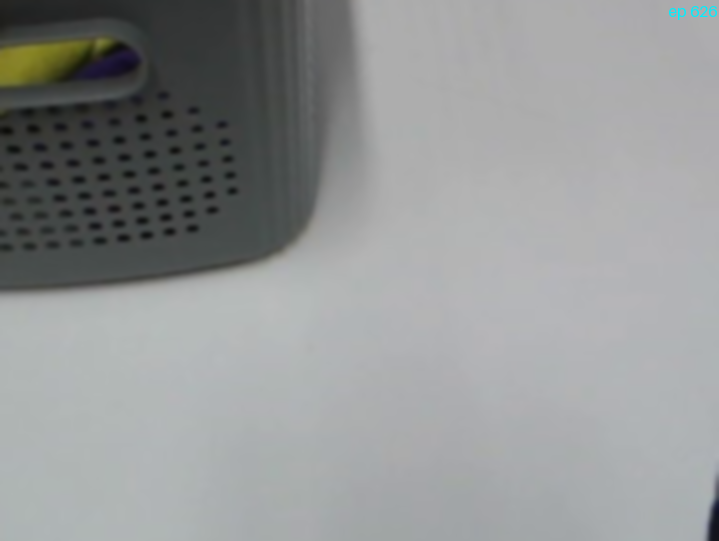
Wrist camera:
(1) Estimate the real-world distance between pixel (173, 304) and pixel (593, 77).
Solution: 10.1 inches
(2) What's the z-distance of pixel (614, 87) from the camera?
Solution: 20.0 inches
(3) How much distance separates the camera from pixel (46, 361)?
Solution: 16.1 inches
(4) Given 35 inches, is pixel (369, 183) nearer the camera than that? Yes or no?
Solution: Yes
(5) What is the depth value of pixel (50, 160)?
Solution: 14.3 inches
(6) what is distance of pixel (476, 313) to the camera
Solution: 16.6 inches
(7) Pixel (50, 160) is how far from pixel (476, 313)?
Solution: 7.5 inches
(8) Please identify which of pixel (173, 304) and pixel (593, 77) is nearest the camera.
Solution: Pixel (173, 304)
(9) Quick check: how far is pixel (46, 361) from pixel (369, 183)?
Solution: 6.8 inches
